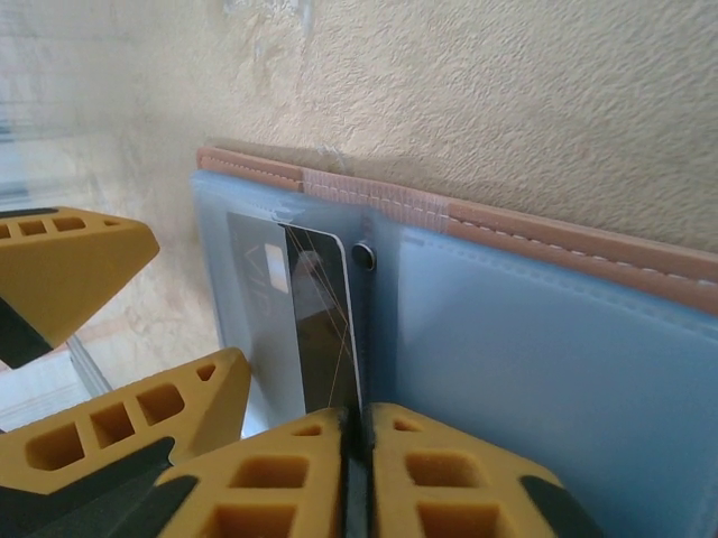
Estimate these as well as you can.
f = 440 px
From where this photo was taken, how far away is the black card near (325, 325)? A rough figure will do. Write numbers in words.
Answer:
ten centimetres
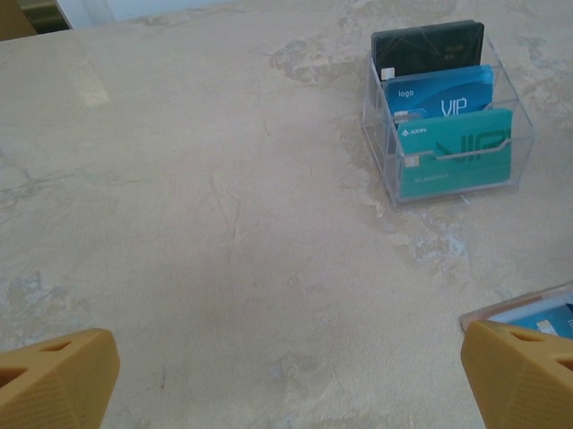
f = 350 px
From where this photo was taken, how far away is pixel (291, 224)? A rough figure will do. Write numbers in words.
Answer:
twenty-eight centimetres
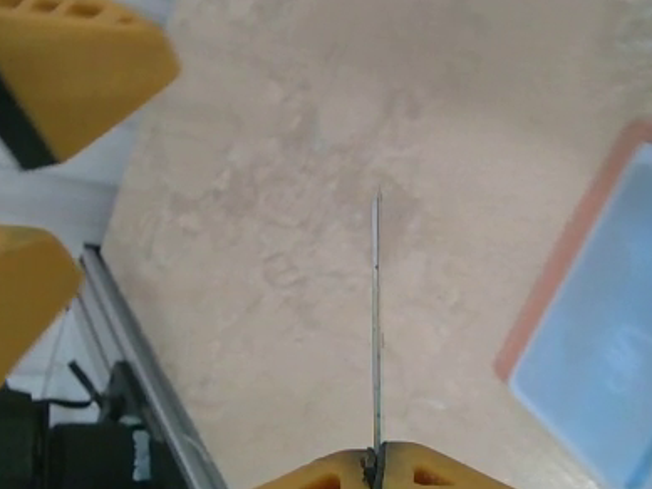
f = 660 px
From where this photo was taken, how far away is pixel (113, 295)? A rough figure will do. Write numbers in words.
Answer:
sixty-five centimetres
